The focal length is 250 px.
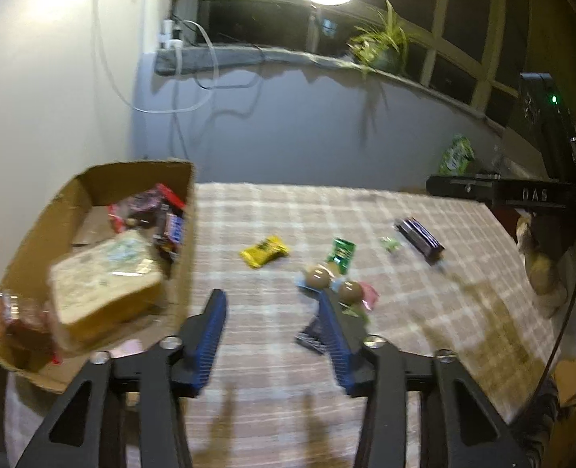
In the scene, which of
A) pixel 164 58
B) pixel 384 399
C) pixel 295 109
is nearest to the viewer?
pixel 384 399

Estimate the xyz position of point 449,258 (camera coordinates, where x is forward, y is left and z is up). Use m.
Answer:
(0.308, -0.238, -0.037)

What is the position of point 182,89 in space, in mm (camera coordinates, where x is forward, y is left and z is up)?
(556, 287, 401)

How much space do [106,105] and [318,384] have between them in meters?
0.564

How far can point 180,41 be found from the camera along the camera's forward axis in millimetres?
549

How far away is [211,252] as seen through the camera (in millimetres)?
255

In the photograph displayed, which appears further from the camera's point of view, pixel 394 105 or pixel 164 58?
pixel 394 105

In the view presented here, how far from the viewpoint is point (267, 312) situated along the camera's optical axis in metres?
0.213

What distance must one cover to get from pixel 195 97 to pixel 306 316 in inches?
25.45

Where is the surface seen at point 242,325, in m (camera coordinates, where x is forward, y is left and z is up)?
(0.199, 0.038, -0.078)

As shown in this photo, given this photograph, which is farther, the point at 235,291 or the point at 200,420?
the point at 235,291

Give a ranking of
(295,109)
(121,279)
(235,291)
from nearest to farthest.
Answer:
1. (121,279)
2. (235,291)
3. (295,109)

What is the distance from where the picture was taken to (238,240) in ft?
0.899

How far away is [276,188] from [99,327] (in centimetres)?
28.9

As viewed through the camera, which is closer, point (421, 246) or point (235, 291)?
point (235, 291)

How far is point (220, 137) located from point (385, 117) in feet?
1.818

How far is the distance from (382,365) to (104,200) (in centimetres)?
35.5

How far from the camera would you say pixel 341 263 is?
0.872ft

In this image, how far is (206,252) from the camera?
0.254 metres

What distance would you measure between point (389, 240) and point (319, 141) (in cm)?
55.5

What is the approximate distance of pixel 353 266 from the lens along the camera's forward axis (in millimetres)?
272

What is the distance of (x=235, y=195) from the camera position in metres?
0.331

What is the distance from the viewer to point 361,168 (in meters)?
0.865
